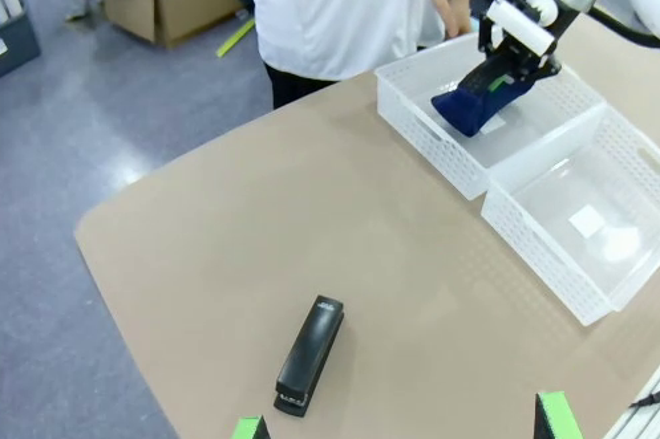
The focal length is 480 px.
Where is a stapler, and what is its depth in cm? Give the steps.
Position in the image: (310, 353)
Edge pixels: (285, 411), (330, 299)
Size in the image = sqrt((330 - 285)**2 + (411 - 299)**2) = 121 px
Physical size ~ 11.9 cm
Depth = focal length * physical size / size in the image = 480 * 11.9 / 121 = 47.2 cm
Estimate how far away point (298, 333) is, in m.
0.50
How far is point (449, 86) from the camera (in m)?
0.70
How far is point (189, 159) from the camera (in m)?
0.60
